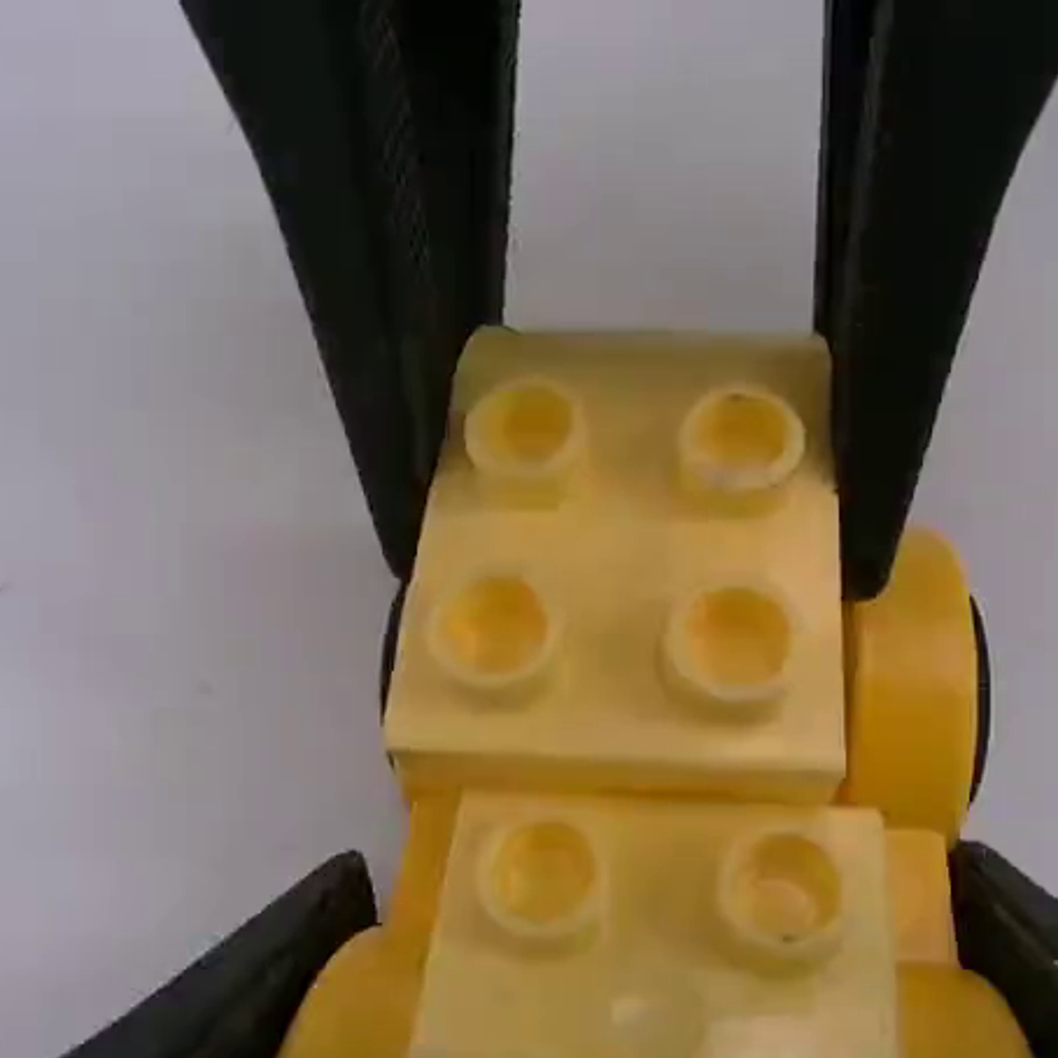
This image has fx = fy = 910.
- Does the yellow wheeled block at pixel (621, 623) measure wider than 7 centimetres across? Write 1 for yes and 0 for no.
- 0
- Find the depth of the yellow wheeled block at pixel (621, 623). Report lengths in cm.
- 6.7 centimetres.
